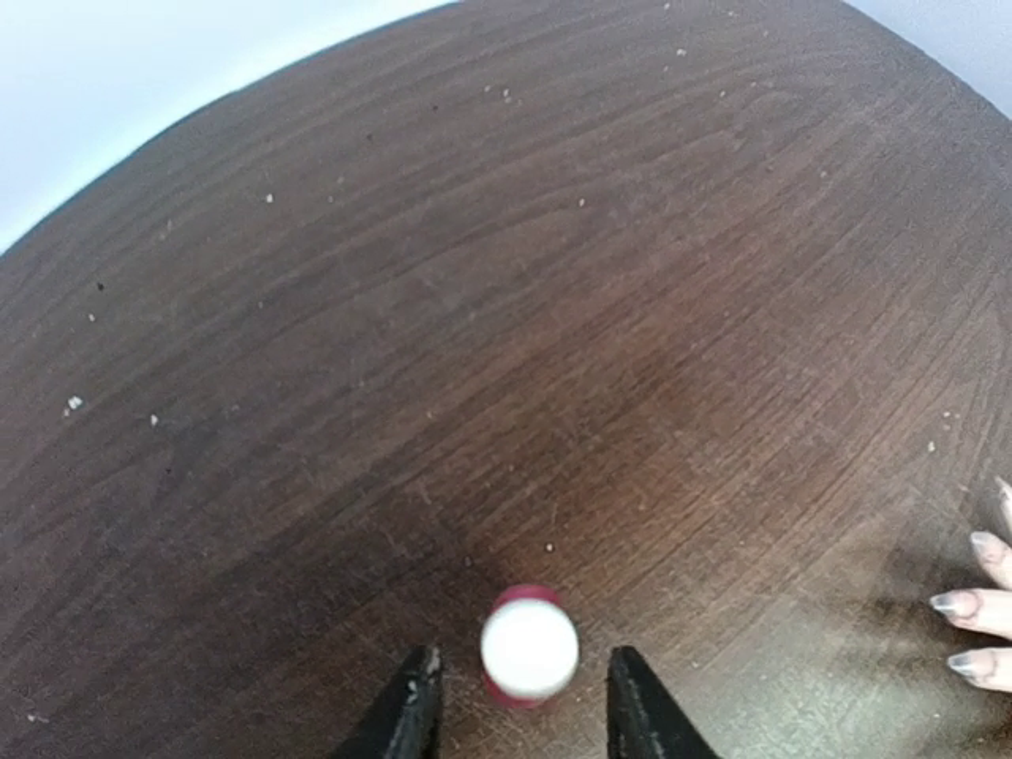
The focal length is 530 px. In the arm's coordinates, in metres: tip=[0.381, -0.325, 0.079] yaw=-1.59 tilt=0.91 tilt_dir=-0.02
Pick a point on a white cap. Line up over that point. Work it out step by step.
White cap: at (528, 636)
Where the gripper would land: (526, 671)
Gap right in the image: about 0.001 m
Gap up in the image: about 0.006 m
Image right, in the arm's axes = (cos(yaw), sin(yaw)) = (cos(-1.59), sin(-1.59)) = (-0.019, -1.000)
Image up, in the arm's axes = (-sin(yaw), cos(yaw)) = (1.000, -0.019)
Move = gap right * image right + gap up * image up = 0.001 * (-0.019, -1.000) + 0.006 * (1.000, -0.019) = (0.006, -0.001) m
Goal = tip + move = (0.381, -0.325) + (0.006, -0.001) = (0.387, -0.326) m
Length of the move = sqrt(0.006^2 + (-0.001)^2) = 0.006 m
Lined up before the move (within 0.02 m)? 0.006 < 0.02, so yes
